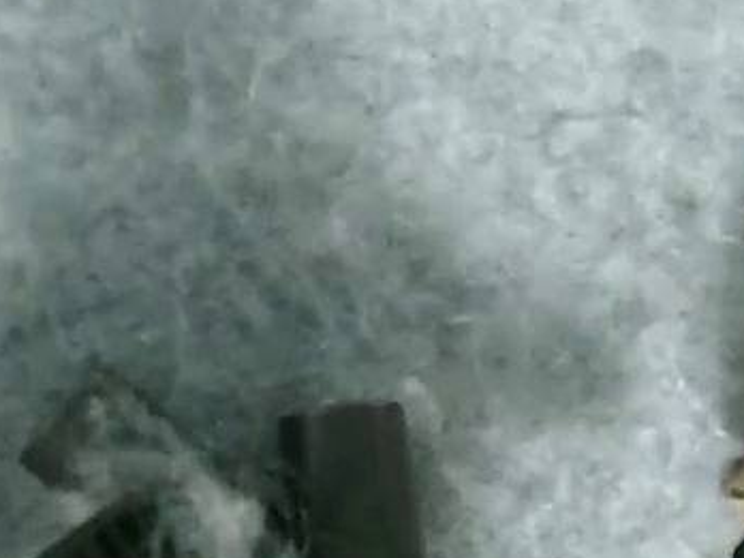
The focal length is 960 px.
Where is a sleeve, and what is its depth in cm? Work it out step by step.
Location: (358, 533)
Edge pixels: (295, 542), (423, 525)
Size in pixels = √((423 − 295)² + (542 − 525)²) = 129 px
Actual size ≈ 1.7 cm
Depth = focal length × actual size ÷ size in pixels = 960 × 1.7 ÷ 129 = 12.7 cm
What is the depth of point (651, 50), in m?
0.163
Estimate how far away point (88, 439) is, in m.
0.130
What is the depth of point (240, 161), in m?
0.145
